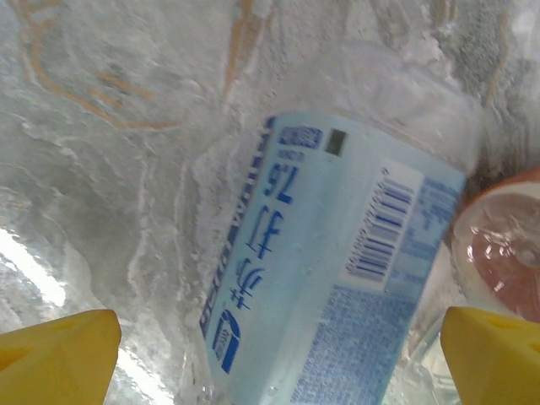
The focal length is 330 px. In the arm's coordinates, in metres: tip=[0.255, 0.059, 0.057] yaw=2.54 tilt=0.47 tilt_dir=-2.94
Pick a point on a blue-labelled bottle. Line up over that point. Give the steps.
Blue-labelled bottle: at (353, 186)
Spot straight below the gripper: (278, 327)
Error right in the image ~ 0.012 m
Error up in the image ~ 0.041 m
Image right, in the arm's axes = (cos(yaw), sin(yaw)) = (cos(2.54), sin(2.54)) = (-0.824, 0.566)
Image up, in the arm's axes = (-sin(yaw), cos(yaw)) = (-0.566, -0.824)
Move = error right * image right + error up * image up = 0.012 * (-0.824, 0.566) + 0.041 * (-0.566, -0.824) = (-0.033, -0.027) m
Target = tip + move = (0.255, 0.059) + (-0.033, -0.027) = (0.222, 0.032) m
Length of the move = sqrt((-0.033)**2 + (-0.027)**2) = 0.043 m
Lined up to begin with (within 0.02 m)? 0.043 >= 0.02, so no
